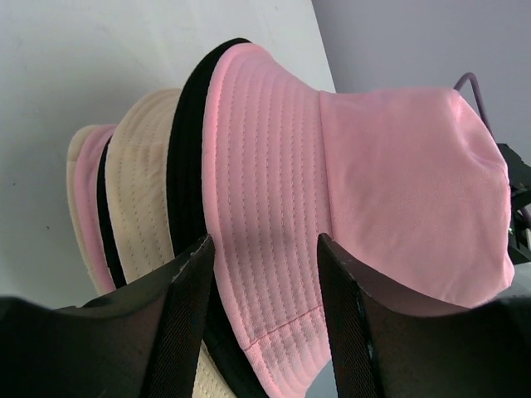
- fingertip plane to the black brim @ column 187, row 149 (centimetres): 4
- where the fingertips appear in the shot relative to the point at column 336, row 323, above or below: above
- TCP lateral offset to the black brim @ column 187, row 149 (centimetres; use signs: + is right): -4
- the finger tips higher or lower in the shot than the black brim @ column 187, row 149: lower
